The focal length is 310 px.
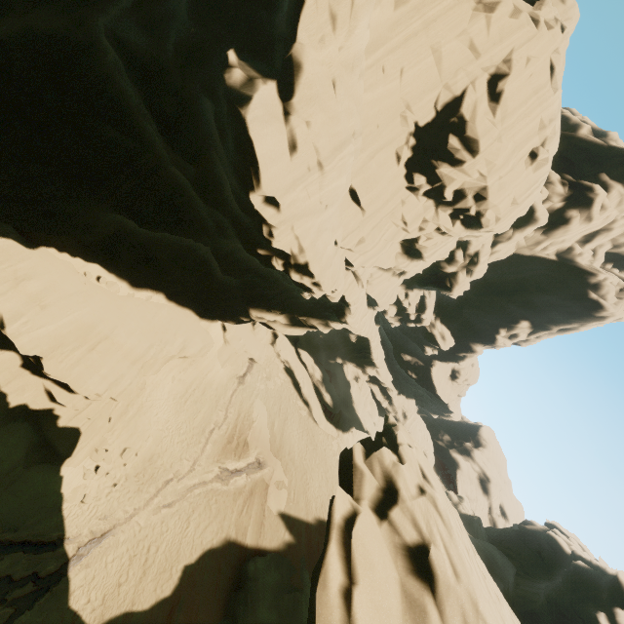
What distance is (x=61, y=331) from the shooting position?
16359mm

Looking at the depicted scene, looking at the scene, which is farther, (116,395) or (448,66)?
(116,395)

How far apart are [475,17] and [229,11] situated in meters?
11.9

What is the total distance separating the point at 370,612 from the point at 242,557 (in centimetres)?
2033

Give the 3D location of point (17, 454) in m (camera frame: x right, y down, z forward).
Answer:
(-14.40, 6.97, 15.23)

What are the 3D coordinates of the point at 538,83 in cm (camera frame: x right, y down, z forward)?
(1239, -1249, 1705)

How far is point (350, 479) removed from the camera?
29.2 ft

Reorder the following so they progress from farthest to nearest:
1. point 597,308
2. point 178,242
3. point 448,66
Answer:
point 597,308
point 178,242
point 448,66

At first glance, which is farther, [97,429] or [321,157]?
[97,429]

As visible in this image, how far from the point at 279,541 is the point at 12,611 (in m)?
15.9

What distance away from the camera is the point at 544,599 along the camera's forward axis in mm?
29719

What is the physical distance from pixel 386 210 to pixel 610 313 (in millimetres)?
39214

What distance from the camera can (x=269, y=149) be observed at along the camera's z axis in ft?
23.0

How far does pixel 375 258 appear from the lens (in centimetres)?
1864

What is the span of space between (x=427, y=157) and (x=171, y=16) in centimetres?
1293

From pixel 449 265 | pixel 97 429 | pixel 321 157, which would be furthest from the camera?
pixel 449 265

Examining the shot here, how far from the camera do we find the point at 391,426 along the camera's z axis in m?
12.3

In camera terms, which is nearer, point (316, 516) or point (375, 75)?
point (375, 75)

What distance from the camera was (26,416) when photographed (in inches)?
629

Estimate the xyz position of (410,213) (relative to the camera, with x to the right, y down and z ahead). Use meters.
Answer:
(5.78, -5.78, 18.23)

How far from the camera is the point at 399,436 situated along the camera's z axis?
35.4ft

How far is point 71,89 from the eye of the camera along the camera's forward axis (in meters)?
10.1

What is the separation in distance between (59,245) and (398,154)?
1984 centimetres
